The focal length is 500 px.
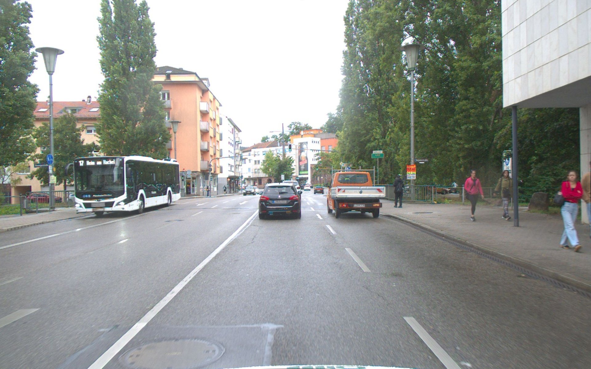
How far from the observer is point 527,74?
14.0m

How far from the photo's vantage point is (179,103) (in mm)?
73500

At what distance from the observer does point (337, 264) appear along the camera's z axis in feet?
30.1

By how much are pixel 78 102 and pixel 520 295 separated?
8240cm

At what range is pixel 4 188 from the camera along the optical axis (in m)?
63.4

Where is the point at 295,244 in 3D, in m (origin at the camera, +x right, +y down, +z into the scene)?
(-0.13, 1.45, 11.97)

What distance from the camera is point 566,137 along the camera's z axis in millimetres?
17119

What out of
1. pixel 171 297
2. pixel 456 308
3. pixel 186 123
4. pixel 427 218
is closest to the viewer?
pixel 456 308

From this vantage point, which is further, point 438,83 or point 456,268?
point 438,83

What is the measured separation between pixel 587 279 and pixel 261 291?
15.8 feet

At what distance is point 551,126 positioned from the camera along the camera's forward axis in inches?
658

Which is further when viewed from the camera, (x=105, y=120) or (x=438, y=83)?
(x=105, y=120)

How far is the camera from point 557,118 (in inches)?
751

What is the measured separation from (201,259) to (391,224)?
876 cm

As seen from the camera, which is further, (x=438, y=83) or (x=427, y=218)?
(x=438, y=83)

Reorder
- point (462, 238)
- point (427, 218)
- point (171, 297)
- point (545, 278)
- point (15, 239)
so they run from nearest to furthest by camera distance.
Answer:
point (171, 297) < point (545, 278) < point (462, 238) < point (15, 239) < point (427, 218)

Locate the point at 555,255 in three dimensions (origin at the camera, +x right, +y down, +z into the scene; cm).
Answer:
(491, 136, 955)

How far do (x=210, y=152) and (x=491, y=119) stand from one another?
57.4m

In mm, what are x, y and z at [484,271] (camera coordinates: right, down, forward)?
(3161, 1477, 8556)

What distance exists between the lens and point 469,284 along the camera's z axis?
24.6ft

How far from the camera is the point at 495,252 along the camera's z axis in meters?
10.5

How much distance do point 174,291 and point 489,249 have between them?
7157mm

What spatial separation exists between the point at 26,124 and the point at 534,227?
3011 centimetres
